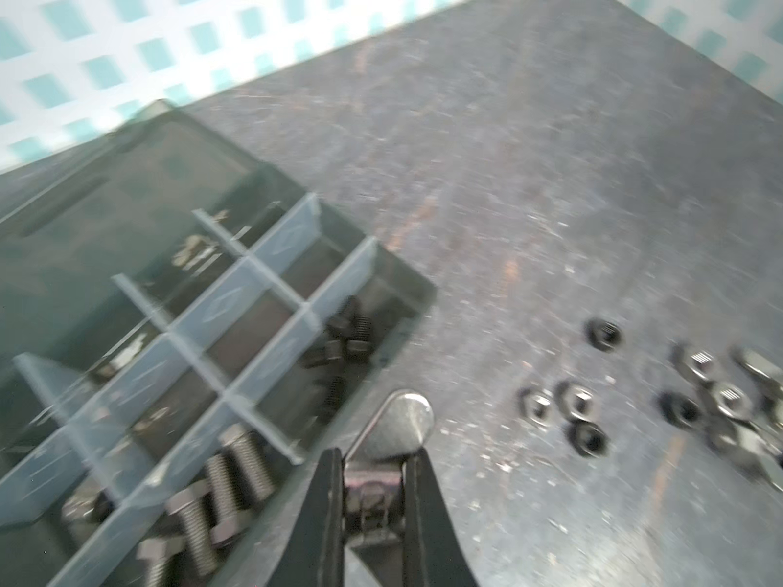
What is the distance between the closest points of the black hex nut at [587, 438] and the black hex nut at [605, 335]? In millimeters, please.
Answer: 59
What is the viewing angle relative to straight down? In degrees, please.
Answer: 25
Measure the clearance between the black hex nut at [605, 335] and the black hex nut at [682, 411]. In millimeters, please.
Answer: 46
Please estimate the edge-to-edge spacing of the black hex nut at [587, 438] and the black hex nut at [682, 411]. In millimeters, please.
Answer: 55
